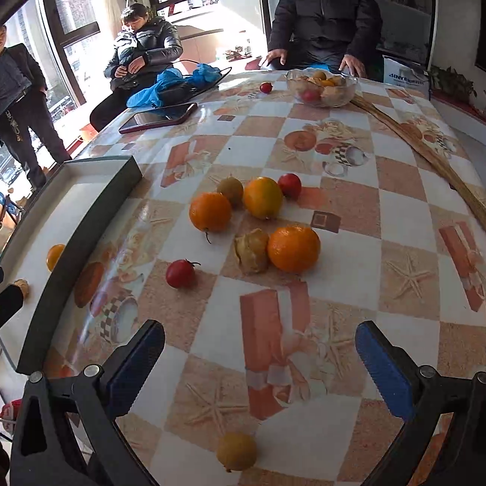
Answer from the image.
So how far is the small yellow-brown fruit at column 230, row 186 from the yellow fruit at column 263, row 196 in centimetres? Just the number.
3.8

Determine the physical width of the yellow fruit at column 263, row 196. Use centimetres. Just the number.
3.3

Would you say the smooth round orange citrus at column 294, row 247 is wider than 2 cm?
yes

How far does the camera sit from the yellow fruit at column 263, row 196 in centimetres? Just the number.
18.4

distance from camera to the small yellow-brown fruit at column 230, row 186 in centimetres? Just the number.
20.1

